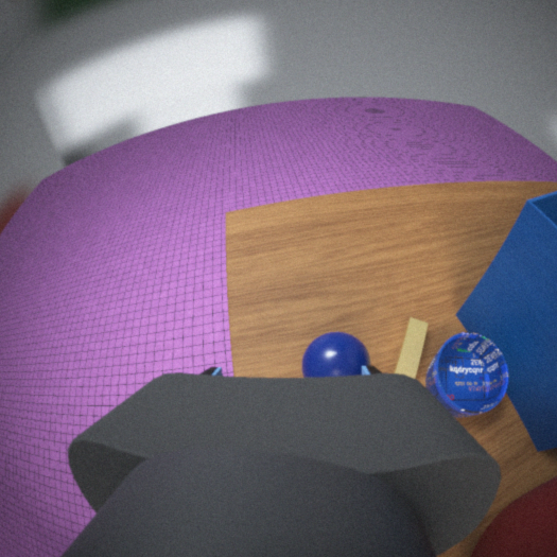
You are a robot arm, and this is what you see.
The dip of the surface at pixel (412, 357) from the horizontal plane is 0°.
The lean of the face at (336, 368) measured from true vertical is 66°.
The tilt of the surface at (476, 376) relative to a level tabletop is 0°.
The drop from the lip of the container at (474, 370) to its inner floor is 2.7 cm.
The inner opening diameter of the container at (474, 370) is 7.2 cm.
